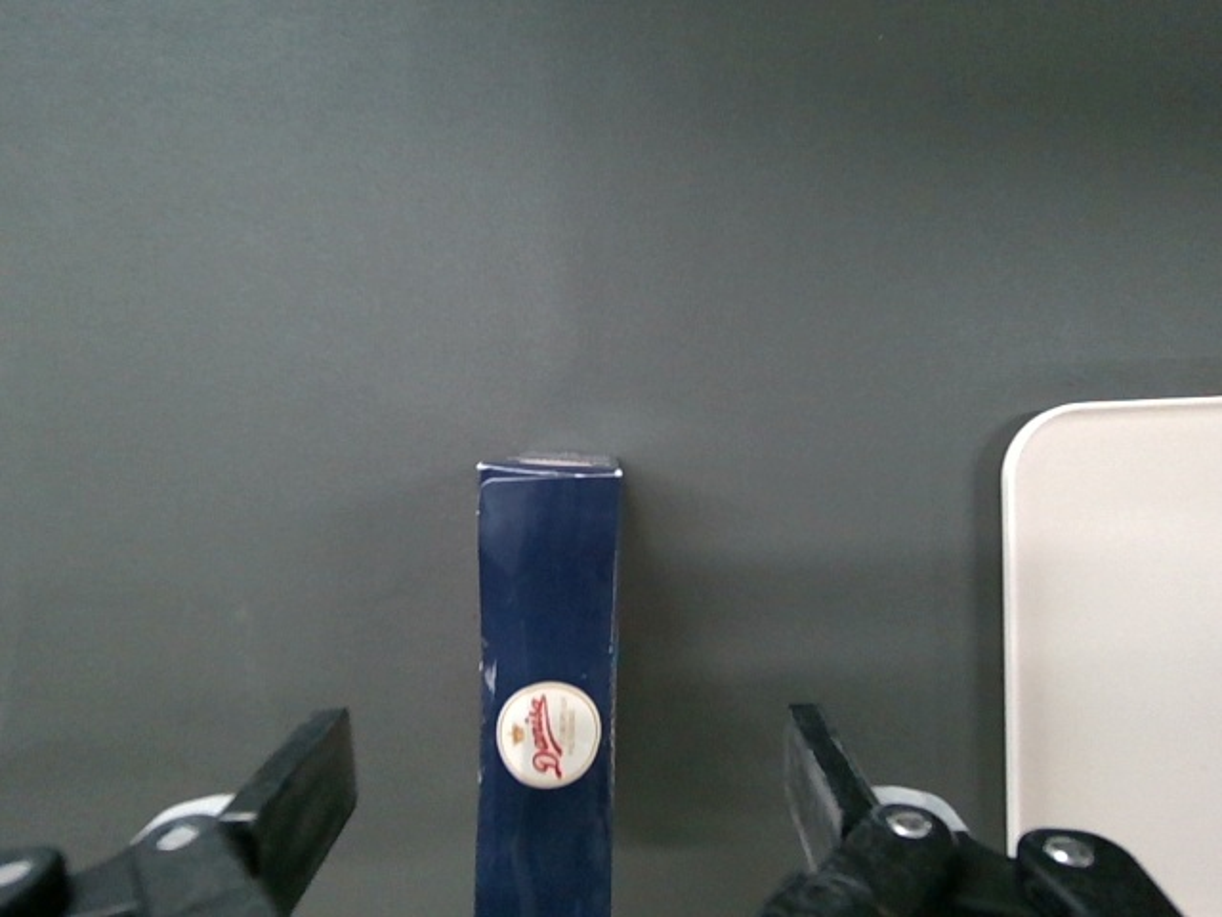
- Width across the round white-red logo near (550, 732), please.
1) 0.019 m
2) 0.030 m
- 2
